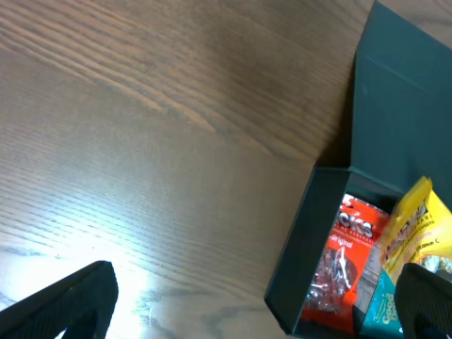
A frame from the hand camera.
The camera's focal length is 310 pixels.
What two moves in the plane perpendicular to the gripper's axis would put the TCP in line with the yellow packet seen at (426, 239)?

You'd move 16.3 cm right and 11.3 cm down.

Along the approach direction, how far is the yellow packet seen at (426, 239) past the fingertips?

Around 15.9 cm to go.

